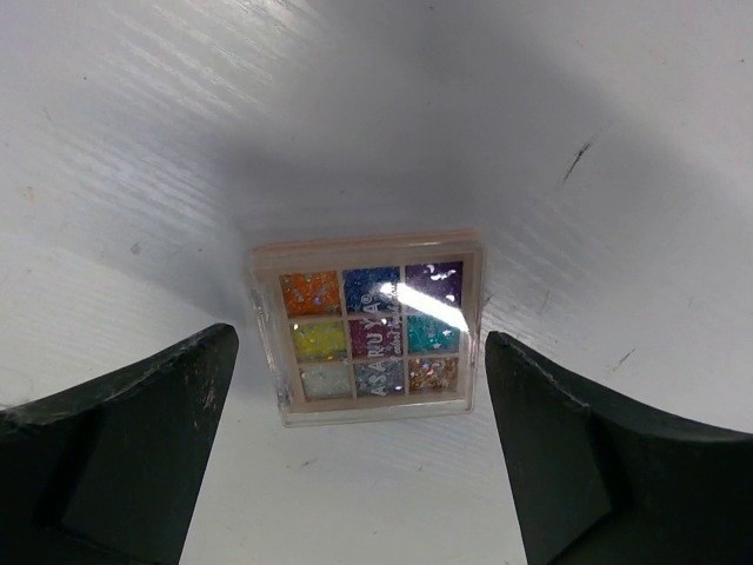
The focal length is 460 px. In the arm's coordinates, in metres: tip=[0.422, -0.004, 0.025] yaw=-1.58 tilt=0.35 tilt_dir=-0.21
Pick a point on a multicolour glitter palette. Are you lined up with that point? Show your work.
Multicolour glitter palette: at (370, 320)
Going straight down, the gripper lands at: (357, 323)
Gap right in the picture ≈ 0.004 m
Gap up in the picture ≈ 0.001 m
Picture right, in the arm's axes = (cos(yaw), sin(yaw)) = (cos(-1.58), sin(-1.58)) = (-0.009, -1.000)
Picture up, in the arm's axes = (-sin(yaw), cos(yaw)) = (1.000, -0.009)
Move = gap right × picture right + gap up × picture up = 0.004 × (-0.009, -1.000) + 0.001 × (1.000, -0.009) = (0.001, -0.004) m
Target = tip + move = (0.422, -0.004) + (0.001, -0.004) = (0.423, -0.008) m
Distance to move = √(0.001² + (-0.004)²) = 0.004 m
Lined up (within 0.02 m)? 0.004 < 0.02, so yes
